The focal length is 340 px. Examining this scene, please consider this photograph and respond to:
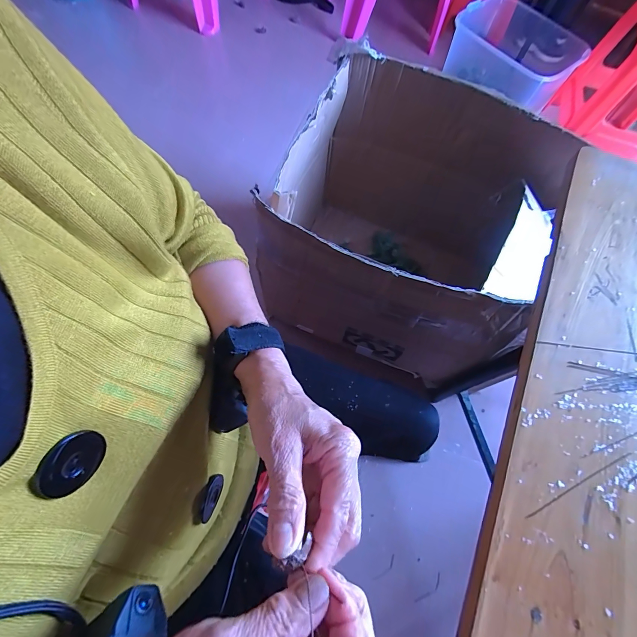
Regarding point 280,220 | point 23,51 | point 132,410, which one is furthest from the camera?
point 280,220

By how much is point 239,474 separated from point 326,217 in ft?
3.540

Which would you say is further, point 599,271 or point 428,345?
point 428,345

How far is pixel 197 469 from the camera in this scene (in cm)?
26.5

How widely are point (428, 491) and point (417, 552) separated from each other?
0.142 metres

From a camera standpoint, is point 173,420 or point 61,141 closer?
point 61,141

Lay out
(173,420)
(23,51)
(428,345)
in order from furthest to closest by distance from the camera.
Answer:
(428,345)
(173,420)
(23,51)

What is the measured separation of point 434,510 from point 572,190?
811 mm

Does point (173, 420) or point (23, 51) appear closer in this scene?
point (23, 51)

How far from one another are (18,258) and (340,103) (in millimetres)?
864

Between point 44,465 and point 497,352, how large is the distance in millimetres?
723

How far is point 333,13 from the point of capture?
172.3cm

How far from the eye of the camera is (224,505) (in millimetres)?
329

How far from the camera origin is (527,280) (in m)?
0.846

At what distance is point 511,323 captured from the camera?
600 millimetres

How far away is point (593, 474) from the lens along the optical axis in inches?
9.97

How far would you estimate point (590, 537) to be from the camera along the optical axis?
237mm

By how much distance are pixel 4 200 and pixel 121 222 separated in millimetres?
55

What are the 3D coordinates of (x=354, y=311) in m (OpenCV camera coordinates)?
(0.075, -0.015, 0.713)

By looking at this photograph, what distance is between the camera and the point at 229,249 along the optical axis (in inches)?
12.76

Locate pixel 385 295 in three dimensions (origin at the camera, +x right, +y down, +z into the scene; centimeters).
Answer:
(12.0, -4.2, 60.9)

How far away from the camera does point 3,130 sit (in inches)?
6.01

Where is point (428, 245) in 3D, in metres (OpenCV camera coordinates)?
(0.382, -0.254, 1.188)
